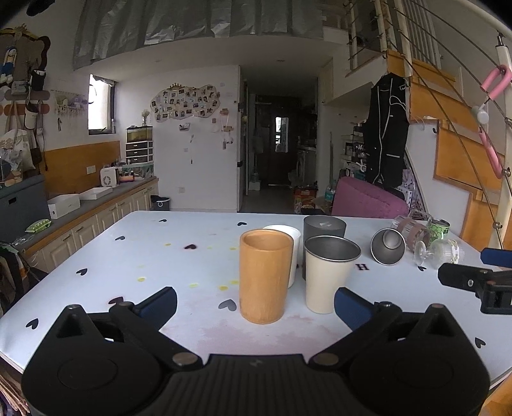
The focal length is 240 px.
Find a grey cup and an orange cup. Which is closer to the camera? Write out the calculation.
Grey cup: at (323, 230), depth ≈ 34.5 cm
Orange cup: at (264, 276), depth ≈ 27.1 cm
Compare the depths: 27.1 < 34.5
Closer to the camera: orange cup
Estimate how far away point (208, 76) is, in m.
2.30
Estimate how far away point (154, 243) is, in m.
0.52
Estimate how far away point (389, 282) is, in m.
0.39
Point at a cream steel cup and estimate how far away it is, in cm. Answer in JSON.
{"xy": [329, 277], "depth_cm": 28.6}
